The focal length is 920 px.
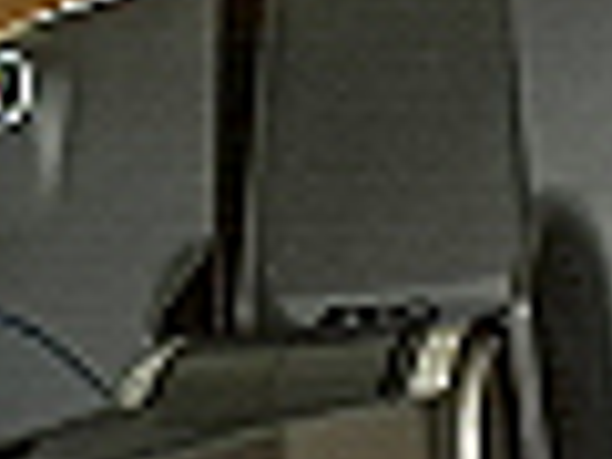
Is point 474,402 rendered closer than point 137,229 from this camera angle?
Yes

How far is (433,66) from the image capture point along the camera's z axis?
20.86 inches

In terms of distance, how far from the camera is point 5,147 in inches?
25.85

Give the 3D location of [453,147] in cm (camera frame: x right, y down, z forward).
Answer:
(8.3, -4.6, 50.9)

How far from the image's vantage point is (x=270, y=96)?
589 millimetres

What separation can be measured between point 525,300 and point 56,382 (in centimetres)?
32.2

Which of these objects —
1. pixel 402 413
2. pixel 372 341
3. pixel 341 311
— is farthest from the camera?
pixel 341 311

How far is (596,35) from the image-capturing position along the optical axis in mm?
438

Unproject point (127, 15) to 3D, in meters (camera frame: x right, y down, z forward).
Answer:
(-0.117, -0.142, 0.616)

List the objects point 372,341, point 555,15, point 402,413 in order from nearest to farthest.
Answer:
point 402,413 < point 372,341 < point 555,15

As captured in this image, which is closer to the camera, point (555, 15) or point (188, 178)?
point (555, 15)

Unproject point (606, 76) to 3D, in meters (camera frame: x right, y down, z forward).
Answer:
(0.147, -0.074, 0.433)

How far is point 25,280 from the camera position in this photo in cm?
62.8

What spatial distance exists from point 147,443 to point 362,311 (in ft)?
0.73

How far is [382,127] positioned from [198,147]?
0.367 ft

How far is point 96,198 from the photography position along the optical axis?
0.60m

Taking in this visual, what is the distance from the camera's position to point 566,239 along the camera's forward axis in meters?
0.43

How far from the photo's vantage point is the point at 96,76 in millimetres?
623

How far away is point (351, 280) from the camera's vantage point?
20.71 inches

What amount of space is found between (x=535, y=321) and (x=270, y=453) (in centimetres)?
15.7

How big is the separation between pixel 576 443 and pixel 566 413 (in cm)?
1.4

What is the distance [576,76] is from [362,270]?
16.4 cm

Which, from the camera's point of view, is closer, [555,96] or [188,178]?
[555,96]
